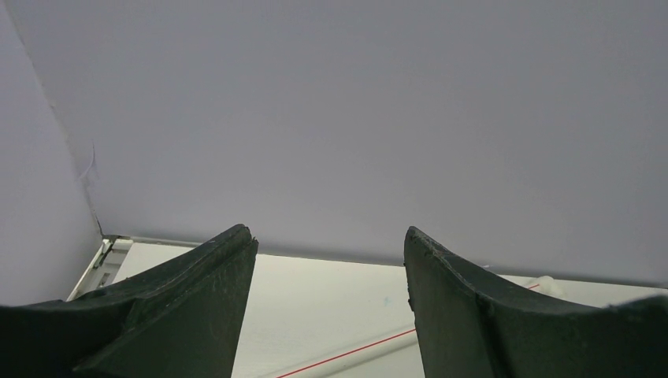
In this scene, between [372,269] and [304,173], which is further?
[372,269]

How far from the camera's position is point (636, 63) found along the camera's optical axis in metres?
0.417

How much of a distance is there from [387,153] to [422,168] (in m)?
0.061

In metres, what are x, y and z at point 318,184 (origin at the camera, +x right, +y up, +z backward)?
(-0.031, 0.013, -0.528)

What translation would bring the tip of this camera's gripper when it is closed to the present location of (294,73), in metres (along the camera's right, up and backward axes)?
(-0.049, 0.162, -0.265)

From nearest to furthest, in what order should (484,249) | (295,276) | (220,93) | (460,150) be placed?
(220,93) < (460,150) < (295,276) < (484,249)

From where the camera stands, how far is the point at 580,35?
393mm

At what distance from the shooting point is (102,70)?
40.6 centimetres

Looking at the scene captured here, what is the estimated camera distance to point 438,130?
47.1 cm

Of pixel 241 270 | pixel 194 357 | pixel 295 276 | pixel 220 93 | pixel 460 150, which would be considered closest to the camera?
pixel 194 357

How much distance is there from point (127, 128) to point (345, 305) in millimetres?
416

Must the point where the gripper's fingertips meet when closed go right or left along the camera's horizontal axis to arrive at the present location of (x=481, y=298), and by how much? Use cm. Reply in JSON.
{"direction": "right", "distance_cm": 3.5}

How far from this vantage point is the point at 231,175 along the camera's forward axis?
51.1cm

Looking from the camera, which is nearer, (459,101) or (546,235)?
(459,101)

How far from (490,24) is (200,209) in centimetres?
48.2

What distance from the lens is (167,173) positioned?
50.6cm

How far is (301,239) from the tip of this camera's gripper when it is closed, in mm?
466

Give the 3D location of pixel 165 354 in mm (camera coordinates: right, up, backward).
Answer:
(-39, -36, -76)

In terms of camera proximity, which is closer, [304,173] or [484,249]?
[304,173]

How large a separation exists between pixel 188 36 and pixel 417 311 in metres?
0.395

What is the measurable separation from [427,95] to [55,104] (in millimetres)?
476

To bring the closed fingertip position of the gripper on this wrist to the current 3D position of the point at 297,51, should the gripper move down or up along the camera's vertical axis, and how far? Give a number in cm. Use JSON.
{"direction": "up", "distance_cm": 18.2}

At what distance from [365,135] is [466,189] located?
0.193 meters

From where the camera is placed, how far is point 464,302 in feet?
0.242

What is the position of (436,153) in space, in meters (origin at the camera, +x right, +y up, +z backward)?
(0.141, 0.057, -0.496)

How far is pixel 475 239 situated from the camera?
61.9 centimetres

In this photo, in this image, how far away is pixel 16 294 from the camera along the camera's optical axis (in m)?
0.412
